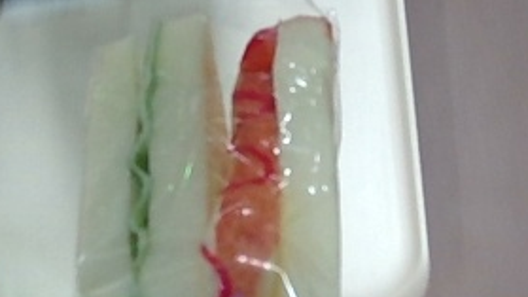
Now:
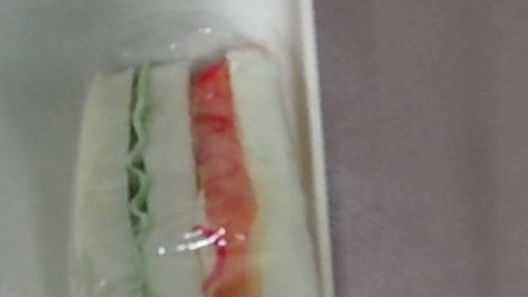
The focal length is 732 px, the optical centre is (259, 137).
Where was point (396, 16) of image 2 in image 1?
out of view
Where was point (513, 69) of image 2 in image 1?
out of view
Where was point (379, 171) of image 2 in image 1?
out of view
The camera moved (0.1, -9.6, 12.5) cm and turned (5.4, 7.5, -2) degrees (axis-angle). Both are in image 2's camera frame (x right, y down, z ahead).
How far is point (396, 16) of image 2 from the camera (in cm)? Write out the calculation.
In image 1: out of view, so can't triangulate
Estimated depth ≈ 20.4 cm
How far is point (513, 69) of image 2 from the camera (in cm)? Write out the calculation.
In image 1: out of view, so can't triangulate
Estimated depth ≈ 20.8 cm
